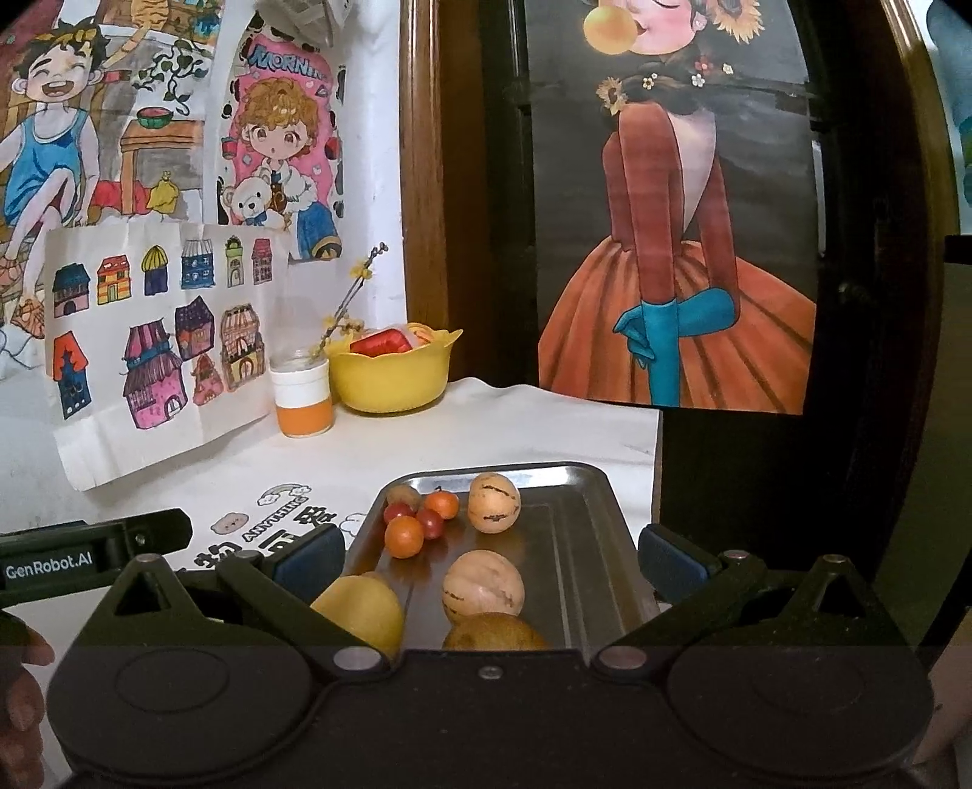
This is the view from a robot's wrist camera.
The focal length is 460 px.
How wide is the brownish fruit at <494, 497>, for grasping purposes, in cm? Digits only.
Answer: 3.9
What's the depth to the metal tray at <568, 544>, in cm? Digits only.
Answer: 32.1
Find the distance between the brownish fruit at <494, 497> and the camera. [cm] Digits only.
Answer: 33.1
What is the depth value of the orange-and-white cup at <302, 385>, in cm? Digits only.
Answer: 53.8
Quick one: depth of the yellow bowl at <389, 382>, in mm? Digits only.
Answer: 589
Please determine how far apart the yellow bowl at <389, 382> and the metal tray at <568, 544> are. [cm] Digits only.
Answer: 35.7
